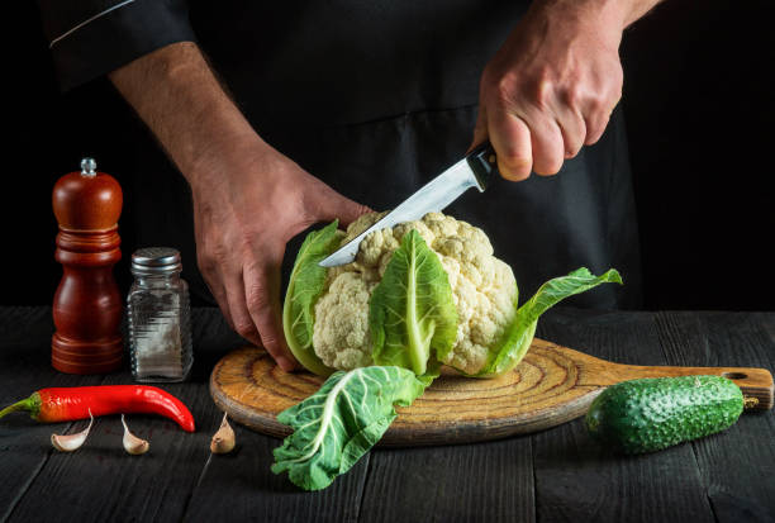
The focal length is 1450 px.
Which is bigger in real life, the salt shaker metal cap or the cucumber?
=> cucumber
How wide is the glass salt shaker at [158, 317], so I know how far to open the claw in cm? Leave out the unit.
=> 4.9
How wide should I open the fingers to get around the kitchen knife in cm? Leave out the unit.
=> 2.2
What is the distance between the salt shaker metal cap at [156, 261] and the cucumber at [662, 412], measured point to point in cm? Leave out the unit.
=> 40.6
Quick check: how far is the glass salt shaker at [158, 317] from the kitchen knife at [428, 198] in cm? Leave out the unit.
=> 23.3
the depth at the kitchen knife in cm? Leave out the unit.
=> 115.0
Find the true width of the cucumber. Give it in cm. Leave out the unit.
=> 4.9
